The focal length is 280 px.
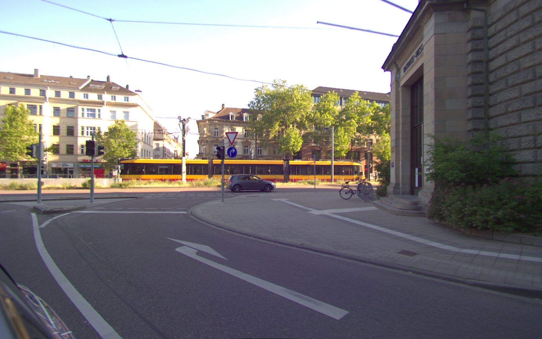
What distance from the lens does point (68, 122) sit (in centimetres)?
5284

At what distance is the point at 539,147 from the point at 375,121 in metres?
57.7

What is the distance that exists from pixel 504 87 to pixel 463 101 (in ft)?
3.47

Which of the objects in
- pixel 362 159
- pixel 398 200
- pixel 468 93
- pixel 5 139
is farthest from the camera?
pixel 362 159

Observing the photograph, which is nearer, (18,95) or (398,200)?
(398,200)

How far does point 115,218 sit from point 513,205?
36.9 feet

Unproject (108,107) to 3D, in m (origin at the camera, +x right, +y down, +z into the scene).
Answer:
(-30.88, -11.51, 54.81)

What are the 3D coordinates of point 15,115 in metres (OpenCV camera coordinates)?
(-40.79, -8.43, 45.67)

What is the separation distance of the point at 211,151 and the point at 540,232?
59.1 meters

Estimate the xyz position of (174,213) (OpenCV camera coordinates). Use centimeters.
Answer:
(-381, 177, 1155)

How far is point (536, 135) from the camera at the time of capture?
281 inches

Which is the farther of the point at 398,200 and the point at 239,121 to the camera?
the point at 239,121

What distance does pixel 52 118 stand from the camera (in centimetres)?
5220

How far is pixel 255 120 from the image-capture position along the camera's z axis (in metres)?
66.5

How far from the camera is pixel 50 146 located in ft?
171

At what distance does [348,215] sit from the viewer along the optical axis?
10.1 metres

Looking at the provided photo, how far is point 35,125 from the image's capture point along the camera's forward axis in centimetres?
5082

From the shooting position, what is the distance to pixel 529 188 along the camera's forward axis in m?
5.92

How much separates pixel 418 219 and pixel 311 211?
13.1ft

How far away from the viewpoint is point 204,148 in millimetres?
62639

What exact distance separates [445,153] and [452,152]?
53cm

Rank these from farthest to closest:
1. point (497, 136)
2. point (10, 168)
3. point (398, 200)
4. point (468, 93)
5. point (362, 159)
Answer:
point (362, 159) → point (10, 168) → point (398, 200) → point (468, 93) → point (497, 136)

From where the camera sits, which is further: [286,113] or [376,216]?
[286,113]
